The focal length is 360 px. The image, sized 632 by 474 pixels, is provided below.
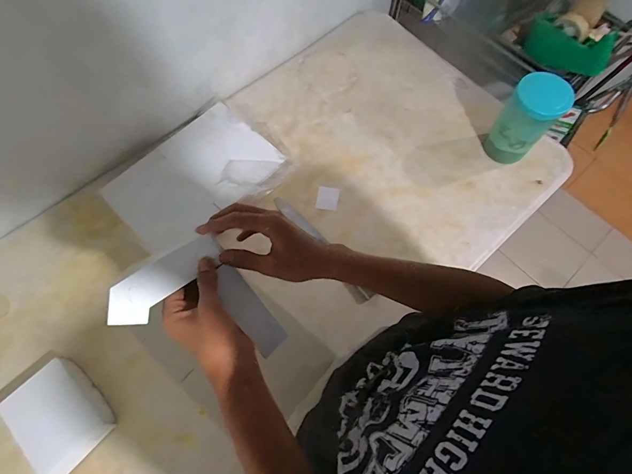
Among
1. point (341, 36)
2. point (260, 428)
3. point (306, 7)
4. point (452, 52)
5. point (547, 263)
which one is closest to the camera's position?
point (260, 428)

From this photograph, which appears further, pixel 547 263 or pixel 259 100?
pixel 547 263

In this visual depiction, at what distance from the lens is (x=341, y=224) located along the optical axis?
82.1cm

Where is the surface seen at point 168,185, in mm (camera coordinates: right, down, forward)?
(-328, -113, 801)

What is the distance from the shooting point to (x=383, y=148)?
0.918m

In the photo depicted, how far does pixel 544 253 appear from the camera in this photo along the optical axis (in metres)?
1.460

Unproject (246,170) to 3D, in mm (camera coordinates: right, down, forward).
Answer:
(-159, -152, 825)

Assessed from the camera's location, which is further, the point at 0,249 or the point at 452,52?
the point at 452,52

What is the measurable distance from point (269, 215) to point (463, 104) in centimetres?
76.5

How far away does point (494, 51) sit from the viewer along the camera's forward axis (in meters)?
1.032

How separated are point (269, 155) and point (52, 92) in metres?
0.474

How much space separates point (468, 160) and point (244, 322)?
718mm

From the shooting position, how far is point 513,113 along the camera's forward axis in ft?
2.504

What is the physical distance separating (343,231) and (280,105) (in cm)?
39.4

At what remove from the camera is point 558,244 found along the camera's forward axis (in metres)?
1.483

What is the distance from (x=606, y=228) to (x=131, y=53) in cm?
180.3

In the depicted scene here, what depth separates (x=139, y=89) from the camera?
2.709 feet

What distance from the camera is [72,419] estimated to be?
64.4cm

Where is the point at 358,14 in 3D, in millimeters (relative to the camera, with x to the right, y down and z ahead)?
(117, -613, 996)

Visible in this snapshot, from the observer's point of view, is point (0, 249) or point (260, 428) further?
point (0, 249)

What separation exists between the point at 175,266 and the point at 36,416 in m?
0.487

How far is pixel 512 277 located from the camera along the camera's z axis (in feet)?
4.682

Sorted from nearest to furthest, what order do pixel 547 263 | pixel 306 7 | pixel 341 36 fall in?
pixel 306 7 → pixel 341 36 → pixel 547 263
